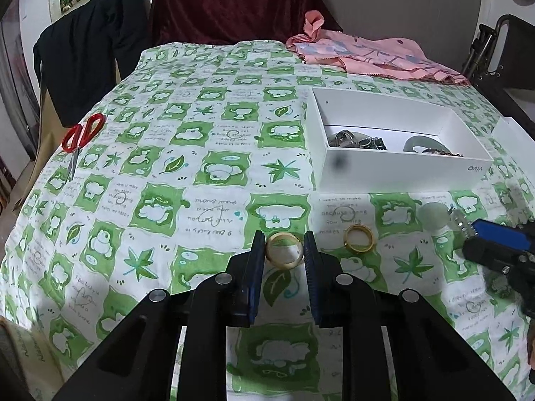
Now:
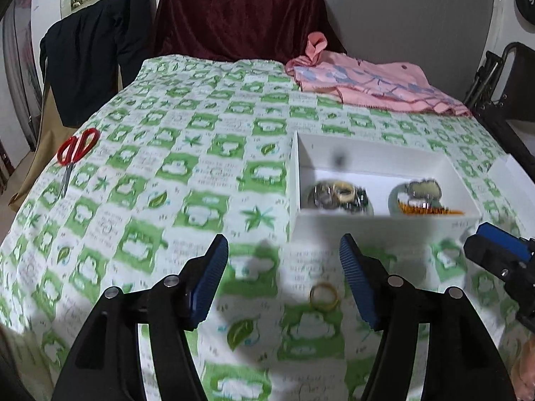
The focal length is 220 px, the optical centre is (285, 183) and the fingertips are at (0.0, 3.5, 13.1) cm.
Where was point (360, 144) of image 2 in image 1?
[373, 98]
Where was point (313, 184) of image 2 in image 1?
[332, 135]
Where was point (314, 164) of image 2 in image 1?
[329, 120]
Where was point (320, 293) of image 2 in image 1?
[355, 237]
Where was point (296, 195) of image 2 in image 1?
[323, 138]
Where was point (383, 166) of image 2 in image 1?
[395, 121]
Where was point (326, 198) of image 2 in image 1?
[349, 144]
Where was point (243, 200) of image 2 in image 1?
[264, 155]
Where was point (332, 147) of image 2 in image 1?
[346, 102]
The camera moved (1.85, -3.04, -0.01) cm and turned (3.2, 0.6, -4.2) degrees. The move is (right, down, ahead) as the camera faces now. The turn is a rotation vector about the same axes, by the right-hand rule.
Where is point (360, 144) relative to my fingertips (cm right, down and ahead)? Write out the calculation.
Match in image 1: (373, 98)
Lens distortion: too large to triangulate
Estimated depth ≈ 20.7 cm
Right of the camera ≈ 7.5 cm
Down from the camera ≈ -3.9 cm
From the fingertips = (right, down, depth) − fingertips = (7.5, -3.9, 20.7) − (0.0, 3.5, 13.1) = (7.5, -7.4, 7.6) cm
Would the fingertips close on that exact spot? no
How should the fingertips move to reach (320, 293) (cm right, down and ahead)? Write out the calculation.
Match in image 1: (355, 237)
Lens distortion: too large to triangulate
Estimated depth ≈ 14.0 cm
Right of the camera ≈ 2.5 cm
Down from the camera ≈ 7.8 cm
From the fingertips = (right, down, depth) − fingertips = (2.5, 7.8, 14.0) − (0.0, 3.5, 13.1) = (2.5, 4.3, 0.9) cm
Would the fingertips close on that exact spot? no
